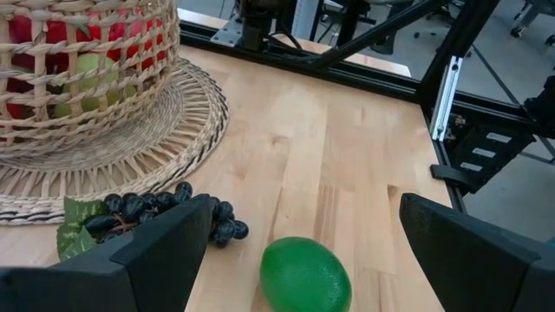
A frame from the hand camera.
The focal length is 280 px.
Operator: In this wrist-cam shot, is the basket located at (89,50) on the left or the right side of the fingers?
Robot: left
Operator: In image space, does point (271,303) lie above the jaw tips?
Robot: Nope
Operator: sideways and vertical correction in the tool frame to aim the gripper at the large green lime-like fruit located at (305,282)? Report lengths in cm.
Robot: right: 0.9 and down: 10.6
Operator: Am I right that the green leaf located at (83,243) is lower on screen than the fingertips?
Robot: Yep
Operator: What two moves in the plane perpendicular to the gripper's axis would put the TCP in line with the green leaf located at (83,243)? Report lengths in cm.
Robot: left: 15.9 and down: 7.7
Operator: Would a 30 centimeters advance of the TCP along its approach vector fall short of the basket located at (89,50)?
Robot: Nope
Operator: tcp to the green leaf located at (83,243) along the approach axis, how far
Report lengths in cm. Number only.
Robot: 7.9
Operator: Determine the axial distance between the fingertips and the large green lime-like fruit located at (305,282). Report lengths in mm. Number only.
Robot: 72
